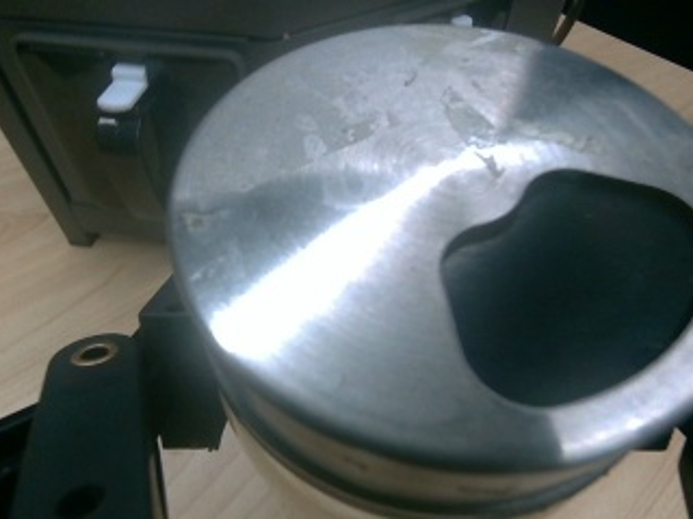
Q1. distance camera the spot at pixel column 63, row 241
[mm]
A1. Around 240 millimeters.

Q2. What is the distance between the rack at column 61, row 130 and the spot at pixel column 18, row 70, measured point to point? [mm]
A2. Close to 25 millimeters.

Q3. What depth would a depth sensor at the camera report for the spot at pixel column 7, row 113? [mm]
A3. 188 millimeters.

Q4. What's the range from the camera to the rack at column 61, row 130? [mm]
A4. I'd estimate 190 millimeters.

